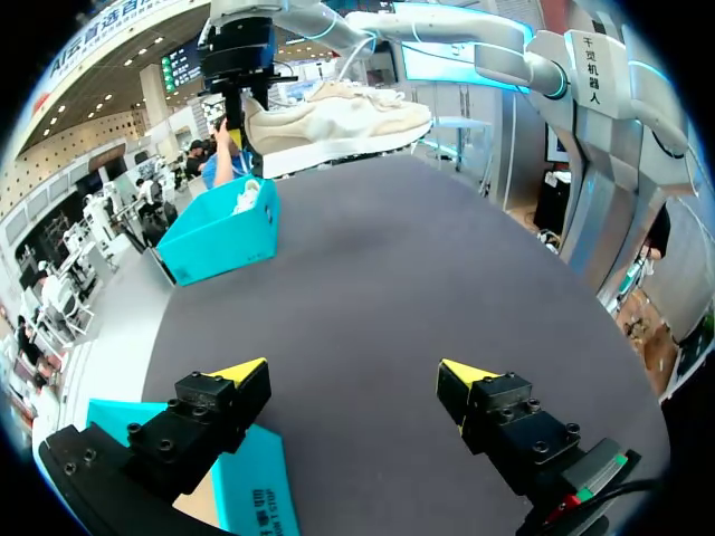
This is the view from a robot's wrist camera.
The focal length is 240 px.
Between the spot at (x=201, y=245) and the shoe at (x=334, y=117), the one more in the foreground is the shoe at (x=334, y=117).
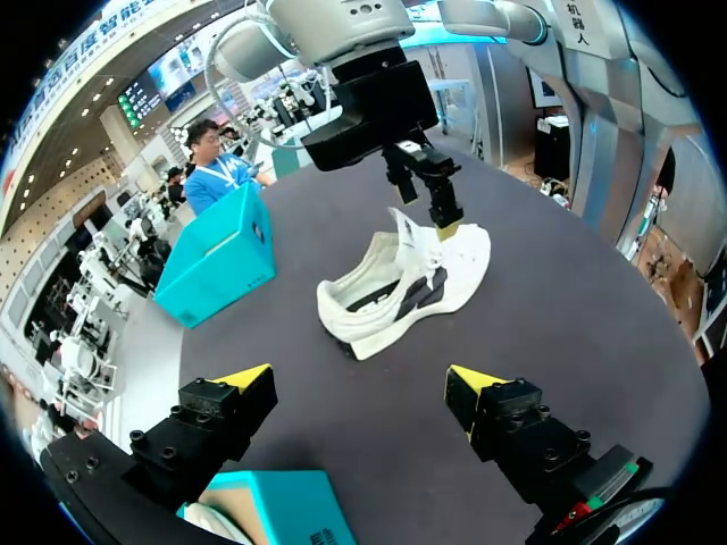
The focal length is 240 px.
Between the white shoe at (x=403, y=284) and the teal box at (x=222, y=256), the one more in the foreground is the white shoe.
